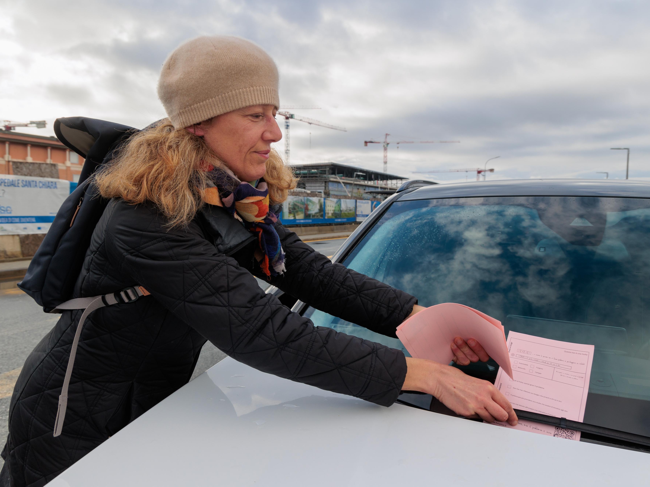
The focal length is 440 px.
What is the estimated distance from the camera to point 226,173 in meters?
1.22

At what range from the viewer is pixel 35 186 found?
35.6 ft

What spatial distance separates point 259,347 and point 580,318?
1000 mm

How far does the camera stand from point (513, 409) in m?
1.09

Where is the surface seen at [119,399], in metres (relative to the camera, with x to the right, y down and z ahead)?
(-0.57, 0.43, 1.21)

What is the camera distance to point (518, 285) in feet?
4.93

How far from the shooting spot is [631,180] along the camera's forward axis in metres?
1.85

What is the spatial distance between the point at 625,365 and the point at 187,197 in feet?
4.20

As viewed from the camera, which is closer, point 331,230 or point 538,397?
point 538,397

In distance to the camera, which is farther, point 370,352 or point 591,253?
point 591,253

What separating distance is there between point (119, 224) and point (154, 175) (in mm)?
146

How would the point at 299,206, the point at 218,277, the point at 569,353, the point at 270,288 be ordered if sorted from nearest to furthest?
the point at 218,277 → the point at 569,353 → the point at 270,288 → the point at 299,206

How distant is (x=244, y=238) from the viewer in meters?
1.20

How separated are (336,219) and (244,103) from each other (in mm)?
26914

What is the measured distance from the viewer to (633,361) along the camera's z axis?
1.24m

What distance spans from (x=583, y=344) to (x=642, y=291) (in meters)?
0.30

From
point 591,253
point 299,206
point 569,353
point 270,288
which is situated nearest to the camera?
point 569,353

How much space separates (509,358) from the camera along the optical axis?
1131 mm

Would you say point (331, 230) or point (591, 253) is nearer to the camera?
point (591, 253)

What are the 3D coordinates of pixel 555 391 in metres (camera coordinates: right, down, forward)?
(0.59, 0.38, 1.12)

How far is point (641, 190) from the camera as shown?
63.0 inches

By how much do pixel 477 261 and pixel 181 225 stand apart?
3.57 ft

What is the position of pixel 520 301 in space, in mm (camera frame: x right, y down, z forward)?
(650, 192, 1450)
